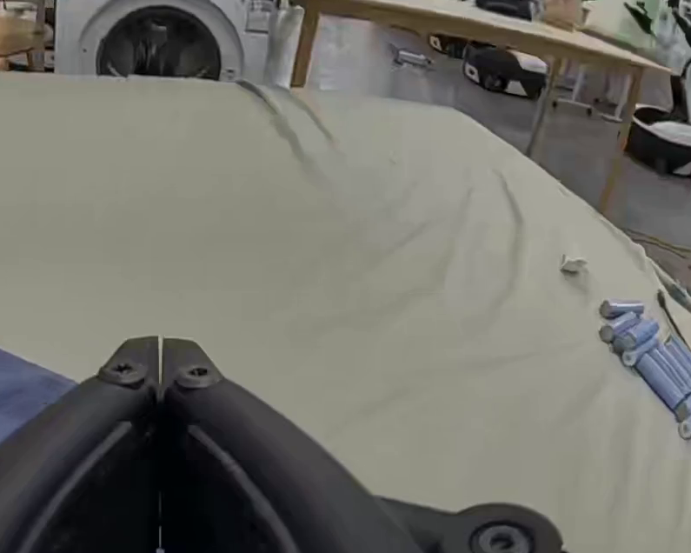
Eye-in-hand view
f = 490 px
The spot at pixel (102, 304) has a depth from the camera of 339 mm.
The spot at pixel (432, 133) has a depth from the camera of 857 mm.
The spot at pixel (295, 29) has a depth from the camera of 1261 mm.
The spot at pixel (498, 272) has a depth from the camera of 535 mm.
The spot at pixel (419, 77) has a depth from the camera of 3879 mm.
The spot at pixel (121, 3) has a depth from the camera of 991 mm.
